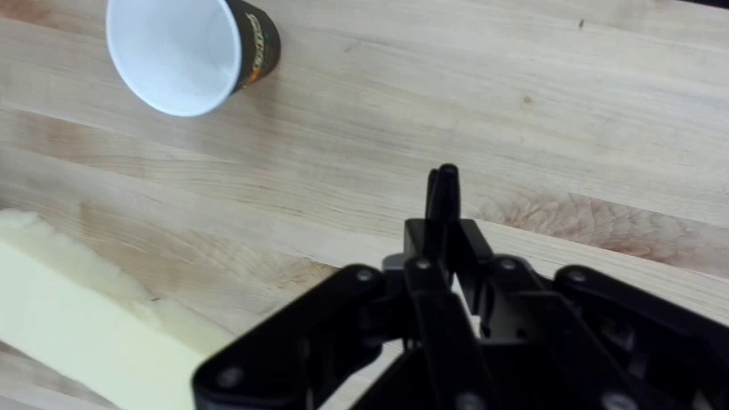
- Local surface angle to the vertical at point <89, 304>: 81 degrees
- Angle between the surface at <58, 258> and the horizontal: 88 degrees
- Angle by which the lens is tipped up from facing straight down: 23 degrees
